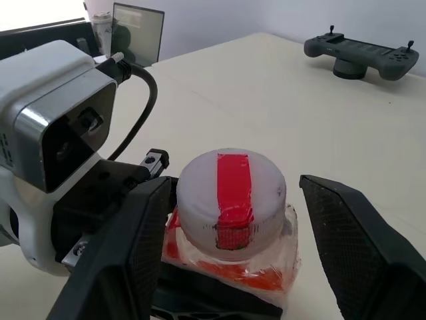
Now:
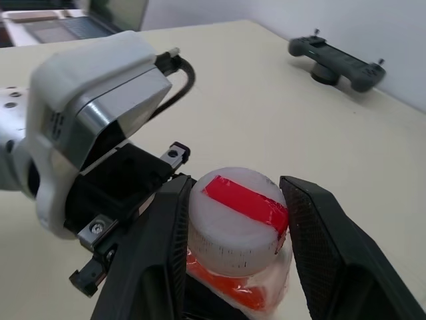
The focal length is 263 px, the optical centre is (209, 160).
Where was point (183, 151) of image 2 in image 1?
moved
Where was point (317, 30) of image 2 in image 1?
[332, 26]
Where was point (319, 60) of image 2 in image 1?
[339, 56]
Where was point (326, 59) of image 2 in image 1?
[347, 53]
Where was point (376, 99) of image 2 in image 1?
[413, 85]
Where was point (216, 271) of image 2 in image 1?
moved
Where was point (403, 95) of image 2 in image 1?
out of view
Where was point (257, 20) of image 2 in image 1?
[269, 30]
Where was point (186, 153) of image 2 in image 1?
moved
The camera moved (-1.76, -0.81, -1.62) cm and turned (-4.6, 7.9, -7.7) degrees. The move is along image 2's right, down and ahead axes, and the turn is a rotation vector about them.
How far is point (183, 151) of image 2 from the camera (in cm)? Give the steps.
Same point in image 1: it moved, so can't triangulate
Estimated depth ≈ 16.5 cm
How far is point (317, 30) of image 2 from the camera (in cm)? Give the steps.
Same point in image 1: (332, 26)
Lens distortion: small
Corrected for the turn = (332, 26) rotated by (4.6, -7.9, 7.7) degrees = (312, 22)
Parallax in y = 22 − 30 = -8 px, too small to triangulate
Estimated depth ≈ 59.6 cm
